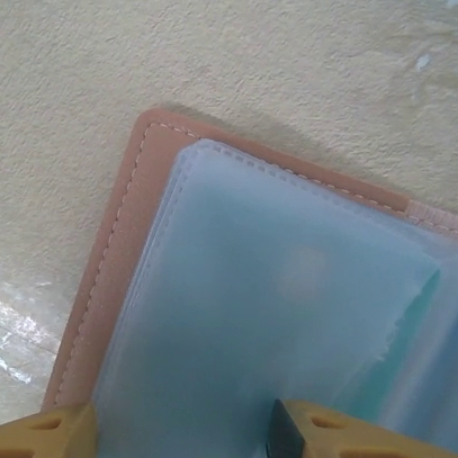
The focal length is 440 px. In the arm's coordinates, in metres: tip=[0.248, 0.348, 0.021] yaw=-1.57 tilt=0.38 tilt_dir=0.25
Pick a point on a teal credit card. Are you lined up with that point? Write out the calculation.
Teal credit card: at (413, 320)
Spot straight below the gripper: (190, 408)
Gap right in the image ≈ 0.048 m
Gap up in the image ≈ 0.022 m
Image right, in the arm's axes = (cos(yaw), sin(yaw)) = (cos(-1.57), sin(-1.57)) = (0.001, -1.000)
Image up, in the arm's axes = (-sin(yaw), cos(yaw)) = (1.000, 0.001)
Move = gap right × image right + gap up × image up = 0.048 × (0.001, -1.000) + 0.022 × (1.000, 0.001) = (0.022, -0.048) m
Goal = tip + move = (0.248, 0.348) + (0.022, -0.048) = (0.270, 0.300) m
Length of the move = √(0.022² + (-0.048)²) = 0.053 m
Lined up (within 0.02 m)? 0.053 ≥ 0.02, so no
